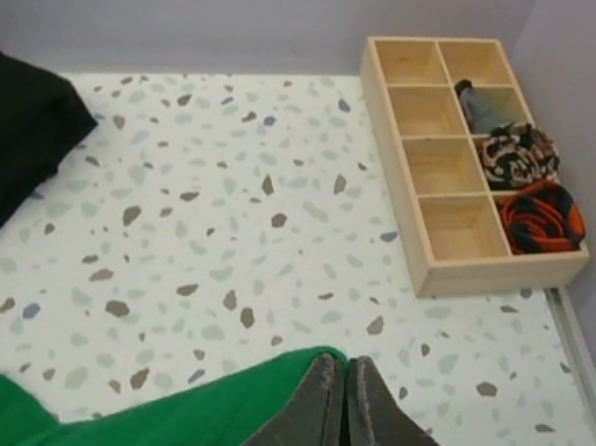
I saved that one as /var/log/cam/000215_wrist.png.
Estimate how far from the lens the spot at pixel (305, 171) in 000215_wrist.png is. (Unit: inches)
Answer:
That's 26.9 inches.
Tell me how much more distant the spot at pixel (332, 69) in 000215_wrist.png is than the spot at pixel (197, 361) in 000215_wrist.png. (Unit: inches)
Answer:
10.4 inches.
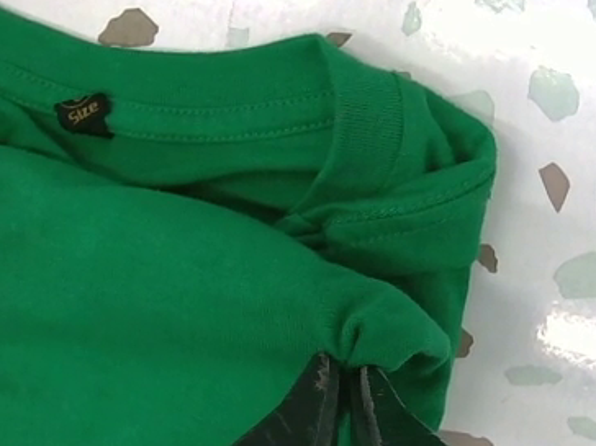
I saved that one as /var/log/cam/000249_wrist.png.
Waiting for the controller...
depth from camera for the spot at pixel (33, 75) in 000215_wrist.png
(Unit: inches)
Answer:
Somewhere near 24.9 inches.
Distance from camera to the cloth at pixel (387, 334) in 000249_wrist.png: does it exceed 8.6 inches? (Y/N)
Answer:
N.
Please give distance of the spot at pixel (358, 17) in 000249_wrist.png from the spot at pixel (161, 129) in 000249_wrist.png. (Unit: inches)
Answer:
My estimate is 2.6 inches.
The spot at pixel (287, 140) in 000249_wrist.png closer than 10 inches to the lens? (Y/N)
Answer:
Y.
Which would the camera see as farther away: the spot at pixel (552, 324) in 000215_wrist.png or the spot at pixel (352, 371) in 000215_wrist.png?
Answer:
The more distant is the spot at pixel (552, 324) in 000215_wrist.png.
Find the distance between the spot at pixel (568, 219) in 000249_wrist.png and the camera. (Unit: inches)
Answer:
About 7.1 inches.
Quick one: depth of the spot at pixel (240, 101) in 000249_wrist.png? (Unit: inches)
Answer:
It's 7.5 inches away.
